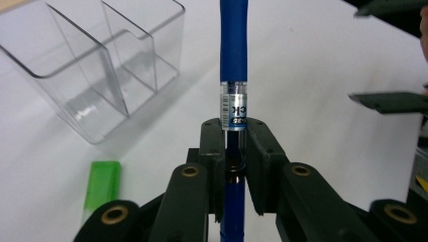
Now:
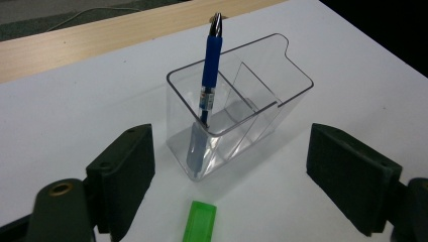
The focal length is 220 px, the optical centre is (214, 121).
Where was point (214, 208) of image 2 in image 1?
[116, 163]
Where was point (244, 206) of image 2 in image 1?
[153, 153]
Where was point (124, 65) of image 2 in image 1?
out of view
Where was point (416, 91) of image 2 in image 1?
[322, 8]
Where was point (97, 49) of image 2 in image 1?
out of view
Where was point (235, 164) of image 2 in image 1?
[140, 117]
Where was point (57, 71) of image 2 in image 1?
out of view
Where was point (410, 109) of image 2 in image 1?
[316, 26]
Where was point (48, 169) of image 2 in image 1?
out of view
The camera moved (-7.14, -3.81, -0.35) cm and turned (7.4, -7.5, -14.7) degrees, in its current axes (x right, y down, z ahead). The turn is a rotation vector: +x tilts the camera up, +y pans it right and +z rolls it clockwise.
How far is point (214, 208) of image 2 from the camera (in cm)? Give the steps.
Same point in image 1: (116, 163)
Lens distortion: small
Without the rotation = (116, 163) rotated by (-7.4, 7.5, 14.7) degrees = (136, 168)
Parallax in x = 136 - 214 = -78 px
Pixels from centre = 136 - 214 = -78 px
Depth = (focal length * move right - pixels from centre * move ahead) / parallax = (220 * (-7.14) - (-78) * (-0.35)) / (-78) = (-1570.8 - 27.3) / (-78) = -1598.1 / (-78) = 20.5 cm
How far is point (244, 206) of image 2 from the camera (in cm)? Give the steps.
Same point in image 1: (153, 153)
Lens distortion: small
Without the rotation = (153, 153) rotated by (-7.4, 7.5, 14.7) degrees = (172, 168)
Parallax in x = 172 - 244 = -72 px
Pixels from centre = 172 - 214 = -42 px
Depth = (focal length * move right - pixels from centre * move ahead) / parallax = (220 * (-7.14) - (-42) * (-0.35)) / (-72) = (-1570.8 - 14.7) / (-72) = -1585.5 / (-72) = 22.0 cm
